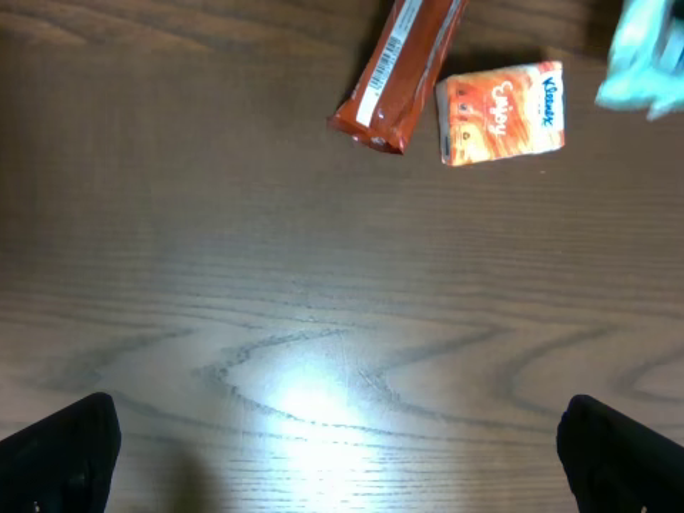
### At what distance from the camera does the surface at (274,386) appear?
32.7 cm.

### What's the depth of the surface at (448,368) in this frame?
33.5 cm.

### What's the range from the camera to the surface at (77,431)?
8.2 cm.

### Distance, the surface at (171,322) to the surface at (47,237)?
9.7 cm.

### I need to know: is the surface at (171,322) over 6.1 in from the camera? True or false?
True.

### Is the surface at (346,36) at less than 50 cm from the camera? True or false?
True.

